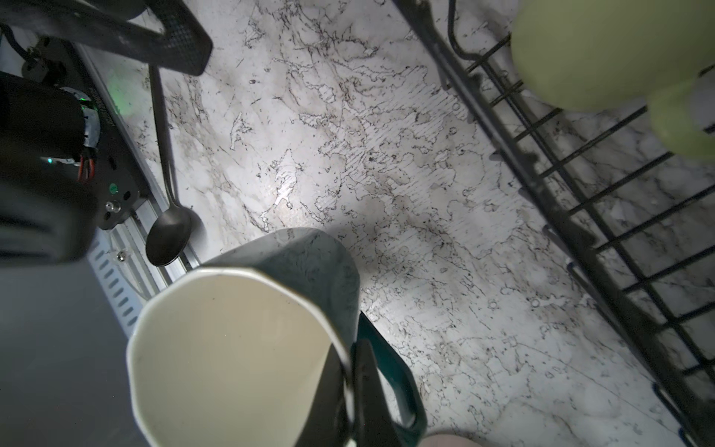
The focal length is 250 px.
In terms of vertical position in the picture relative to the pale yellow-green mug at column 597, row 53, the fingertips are further down.
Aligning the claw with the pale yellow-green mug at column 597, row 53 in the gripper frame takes 10.5 cm to the right and 9.8 cm up.
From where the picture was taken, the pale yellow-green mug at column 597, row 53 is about 10.6 cm away.
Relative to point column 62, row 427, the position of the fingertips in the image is higher.
